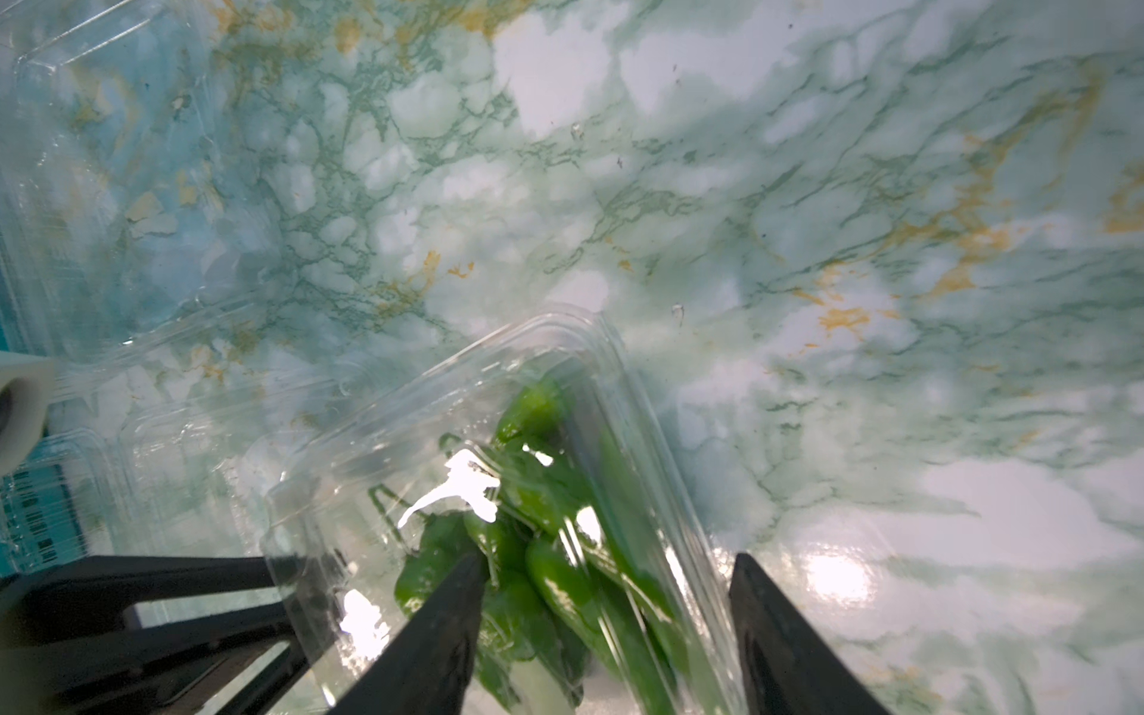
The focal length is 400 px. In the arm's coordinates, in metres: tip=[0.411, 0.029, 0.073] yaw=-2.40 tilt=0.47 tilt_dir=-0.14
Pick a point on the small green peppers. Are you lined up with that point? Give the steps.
Small green peppers: pixel (561, 582)
Going straight down, the gripper lands at: (641, 477)
Error right in the picture ≈ -0.018 m
Error up in the picture ≈ -0.021 m
Picture right, in the arm's axes = (cos(yaw), sin(yaw)) = (cos(-2.40), sin(-2.40)) = (-0.737, -0.675)
Picture up, in the arm's axes = (-sin(yaw), cos(yaw)) = (0.675, -0.737)
Move = error right · picture right + error up · picture up = -0.018 · (-0.737, -0.675) + (-0.021) · (0.675, -0.737) = (-0.001, 0.028) m
New position = tip + move = (0.411, 0.029) + (-0.001, 0.028) = (0.410, 0.057) m
Length of the move = √((-0.001)² + 0.028²) = 0.028 m
Lined up (within 0.02 m)? 0.028 ≥ 0.02, so no
